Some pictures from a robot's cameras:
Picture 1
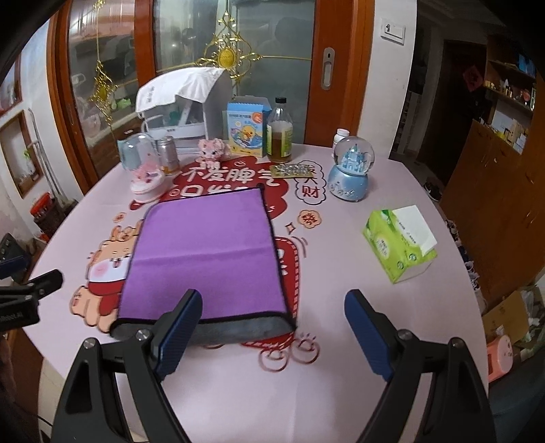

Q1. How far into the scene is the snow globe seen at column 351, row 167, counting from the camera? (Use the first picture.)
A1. Roughly 0.444 m

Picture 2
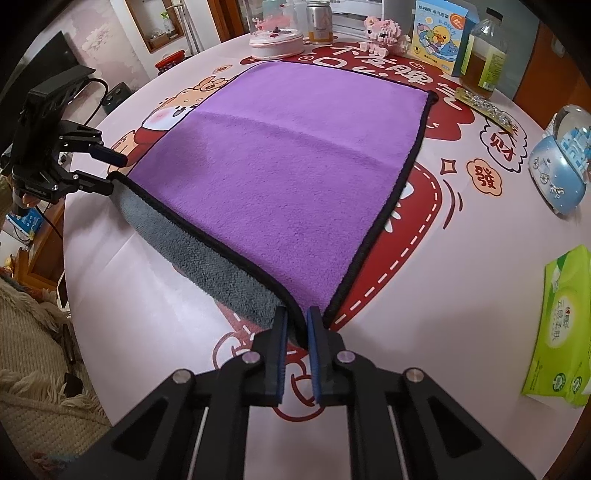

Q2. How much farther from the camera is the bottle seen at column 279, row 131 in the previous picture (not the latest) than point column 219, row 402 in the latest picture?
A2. 0.472 m

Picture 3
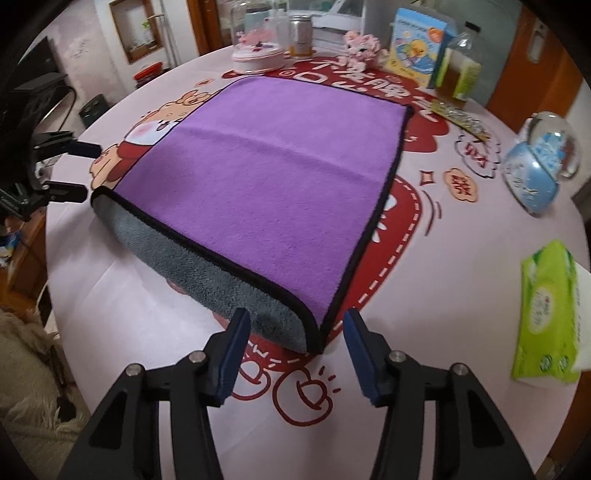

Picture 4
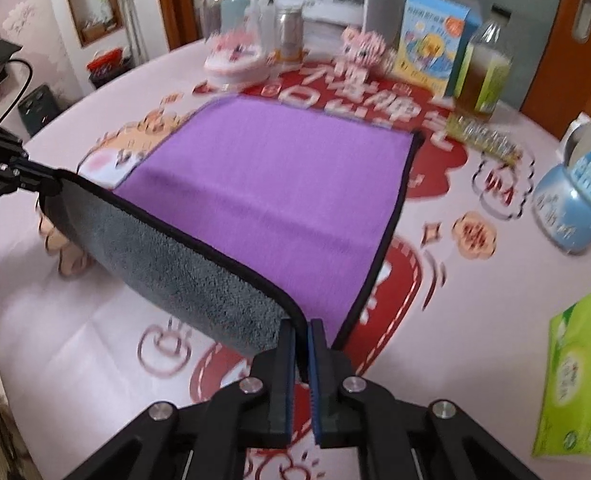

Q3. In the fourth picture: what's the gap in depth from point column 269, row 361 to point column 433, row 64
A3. Roughly 0.295 m

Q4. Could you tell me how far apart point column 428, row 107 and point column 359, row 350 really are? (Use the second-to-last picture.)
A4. Roughly 0.404 m

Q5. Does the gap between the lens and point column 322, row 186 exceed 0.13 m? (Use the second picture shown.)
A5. Yes

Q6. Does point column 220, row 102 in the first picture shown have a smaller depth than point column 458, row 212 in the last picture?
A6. No

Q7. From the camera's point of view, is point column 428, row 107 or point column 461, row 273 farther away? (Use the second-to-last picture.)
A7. Point column 428, row 107

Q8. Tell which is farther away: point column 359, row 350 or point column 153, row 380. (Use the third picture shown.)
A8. Point column 359, row 350

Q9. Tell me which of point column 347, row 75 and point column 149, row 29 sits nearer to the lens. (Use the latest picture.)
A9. Point column 347, row 75

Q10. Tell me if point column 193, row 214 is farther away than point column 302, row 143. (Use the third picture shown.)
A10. No

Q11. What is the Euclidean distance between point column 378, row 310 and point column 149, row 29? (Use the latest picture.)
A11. Roughly 1.827 m

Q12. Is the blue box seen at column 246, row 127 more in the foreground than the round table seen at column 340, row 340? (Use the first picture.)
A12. No

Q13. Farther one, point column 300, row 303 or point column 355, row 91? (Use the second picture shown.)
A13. Point column 355, row 91

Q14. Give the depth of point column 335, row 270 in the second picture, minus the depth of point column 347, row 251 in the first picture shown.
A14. -0.231 m

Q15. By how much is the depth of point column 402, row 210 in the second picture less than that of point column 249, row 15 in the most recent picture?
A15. 0.169 m

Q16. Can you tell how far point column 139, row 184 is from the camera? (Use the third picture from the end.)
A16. Roughly 0.209 m

